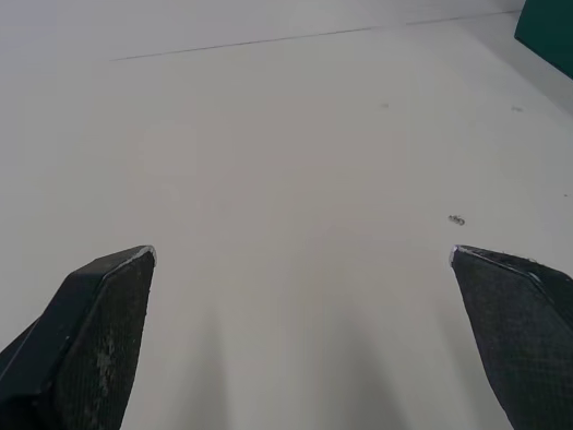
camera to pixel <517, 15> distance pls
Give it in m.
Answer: 0.306 m
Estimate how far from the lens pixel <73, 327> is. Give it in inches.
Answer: 2.4 in
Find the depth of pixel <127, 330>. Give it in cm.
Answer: 7.9 cm
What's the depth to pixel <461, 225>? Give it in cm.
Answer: 16.5 cm
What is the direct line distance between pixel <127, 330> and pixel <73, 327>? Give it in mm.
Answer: 19 mm
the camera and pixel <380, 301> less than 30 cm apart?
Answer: yes
